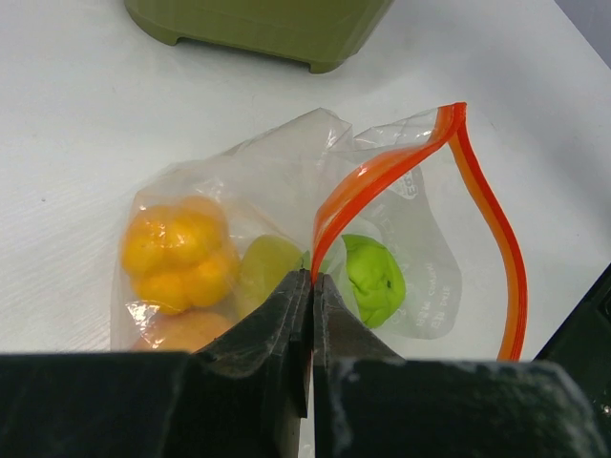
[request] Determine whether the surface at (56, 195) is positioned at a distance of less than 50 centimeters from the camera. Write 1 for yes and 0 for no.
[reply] 1
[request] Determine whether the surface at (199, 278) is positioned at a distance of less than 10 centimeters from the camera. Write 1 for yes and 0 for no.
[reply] 0
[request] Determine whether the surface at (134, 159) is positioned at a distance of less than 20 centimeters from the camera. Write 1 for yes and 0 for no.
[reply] 0
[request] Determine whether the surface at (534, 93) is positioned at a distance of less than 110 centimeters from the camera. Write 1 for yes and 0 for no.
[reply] 1
